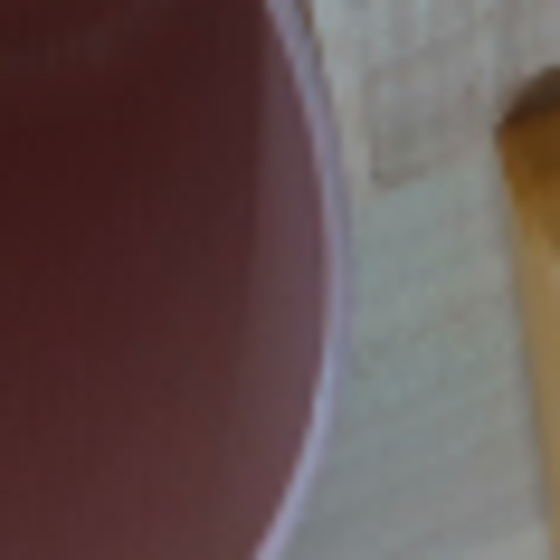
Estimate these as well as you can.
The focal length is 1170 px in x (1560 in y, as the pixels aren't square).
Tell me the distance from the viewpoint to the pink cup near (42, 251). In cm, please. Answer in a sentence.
The distance from the camera to the pink cup near (42, 251) is 15.0 cm.
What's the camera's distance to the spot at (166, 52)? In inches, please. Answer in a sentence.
Looking through the camera, the spot at (166, 52) is about 6.3 in away.
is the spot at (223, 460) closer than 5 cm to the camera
no
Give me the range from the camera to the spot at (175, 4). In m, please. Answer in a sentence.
The camera sees the spot at (175, 4) at a depth of 0.162 m.
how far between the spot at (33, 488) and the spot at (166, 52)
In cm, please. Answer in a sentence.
The straight-line distance between the spot at (33, 488) and the spot at (166, 52) is 5.1 cm.
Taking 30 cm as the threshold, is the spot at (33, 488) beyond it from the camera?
no
